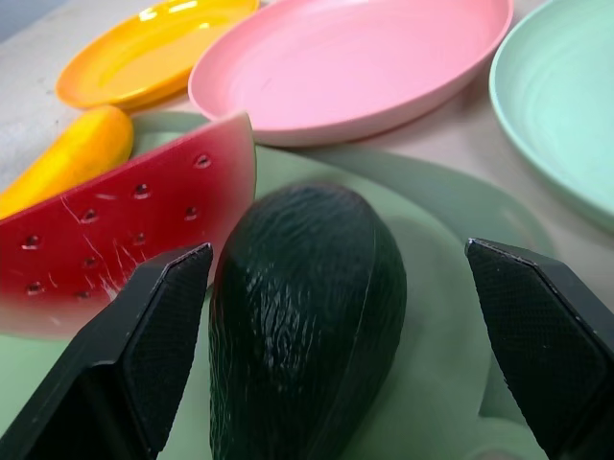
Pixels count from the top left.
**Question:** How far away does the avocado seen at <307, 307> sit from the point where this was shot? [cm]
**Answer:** Approx. 9.0 cm

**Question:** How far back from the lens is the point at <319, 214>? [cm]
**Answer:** Approx. 10.1 cm

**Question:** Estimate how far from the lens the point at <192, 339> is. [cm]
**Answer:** Approx. 8.5 cm

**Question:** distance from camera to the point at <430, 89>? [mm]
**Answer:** Approx. 175 mm

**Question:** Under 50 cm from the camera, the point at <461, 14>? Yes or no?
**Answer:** Yes

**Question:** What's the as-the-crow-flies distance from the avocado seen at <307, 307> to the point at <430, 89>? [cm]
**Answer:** Approx. 13.3 cm

